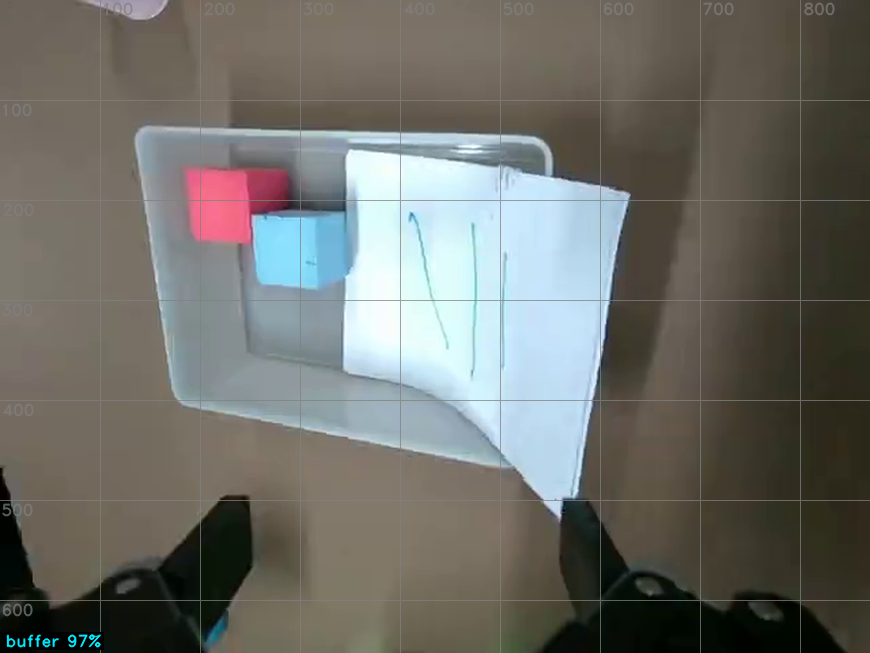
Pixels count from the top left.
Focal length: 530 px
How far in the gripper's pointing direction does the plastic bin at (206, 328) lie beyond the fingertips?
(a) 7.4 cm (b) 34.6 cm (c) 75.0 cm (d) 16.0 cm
b

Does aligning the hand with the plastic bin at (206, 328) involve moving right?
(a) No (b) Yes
a

